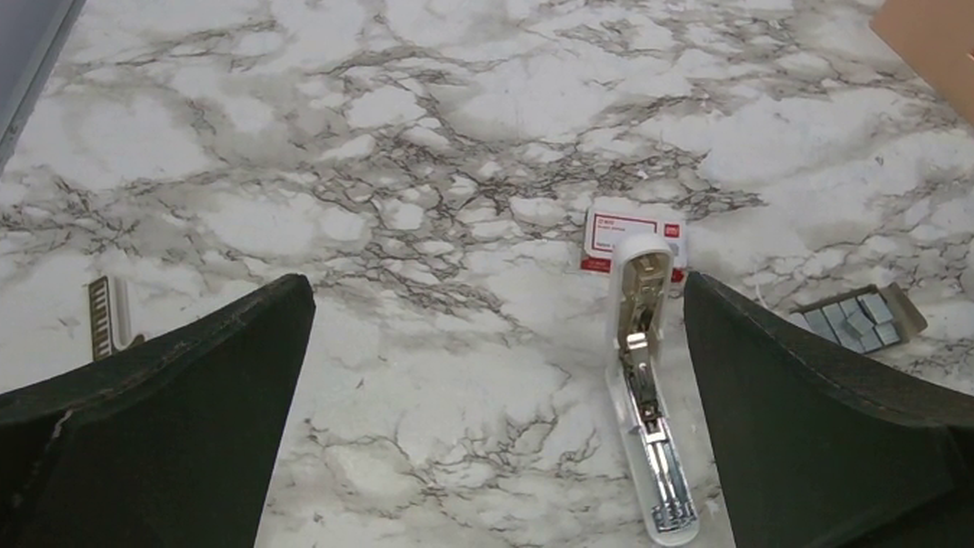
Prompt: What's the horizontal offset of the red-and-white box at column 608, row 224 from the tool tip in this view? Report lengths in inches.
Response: 2.5in to the right.

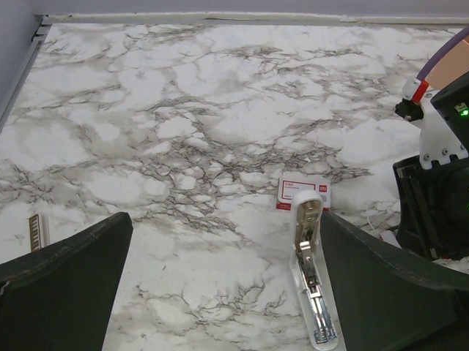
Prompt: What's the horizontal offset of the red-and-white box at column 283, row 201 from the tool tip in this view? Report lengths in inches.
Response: 2.5in to the right.

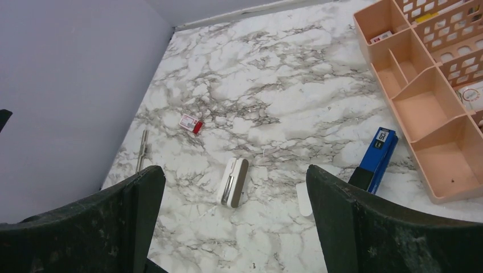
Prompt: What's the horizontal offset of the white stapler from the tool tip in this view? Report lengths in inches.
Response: 0.5in to the left.

